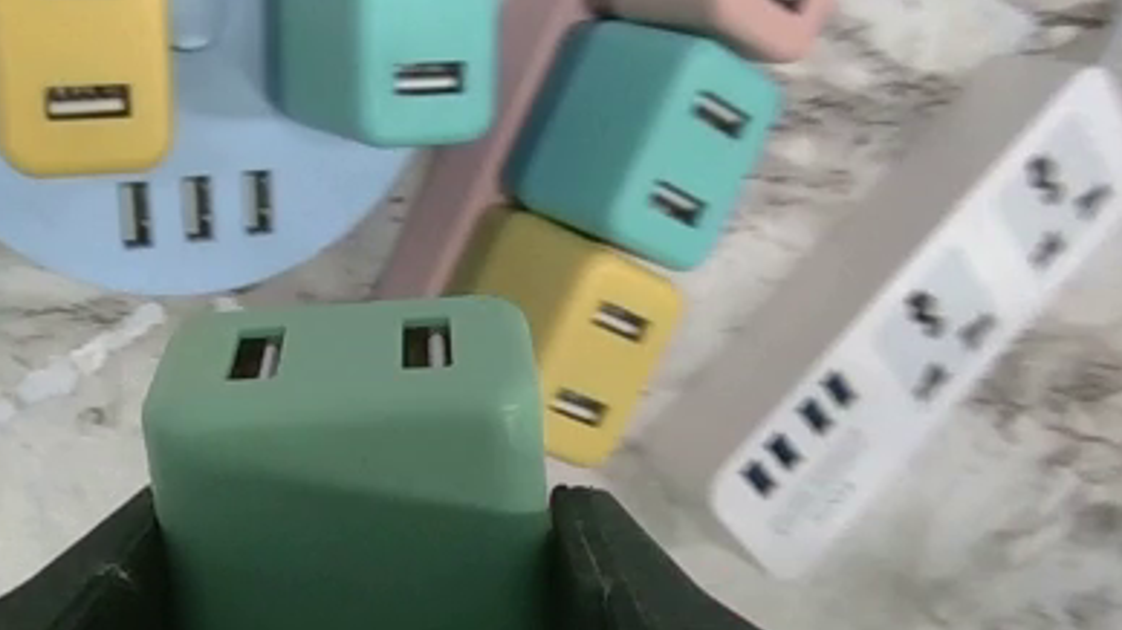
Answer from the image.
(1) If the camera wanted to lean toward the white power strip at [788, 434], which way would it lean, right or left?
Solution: Right
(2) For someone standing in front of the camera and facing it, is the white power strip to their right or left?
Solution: Left
